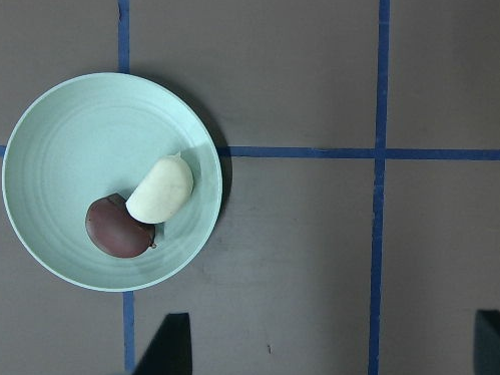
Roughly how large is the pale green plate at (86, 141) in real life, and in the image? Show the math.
True size ≈ 20.0 cm
Opposite edges: (111, 73), (111, 291)
Size in pixels = 291 − 73 = 218 px
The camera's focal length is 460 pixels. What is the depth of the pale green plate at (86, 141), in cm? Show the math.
Distance = focal length × true size ÷ size in pixels = 460 × 20.0 ÷ 218 = 42.2 cm
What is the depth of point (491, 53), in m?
0.436
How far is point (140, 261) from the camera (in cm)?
44.6
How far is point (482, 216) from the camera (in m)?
0.449
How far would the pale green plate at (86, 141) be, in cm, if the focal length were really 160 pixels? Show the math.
Distance = focal length × true size ÷ size in pixels = 160 × 20.0 ÷ 218 = 14.7 cm
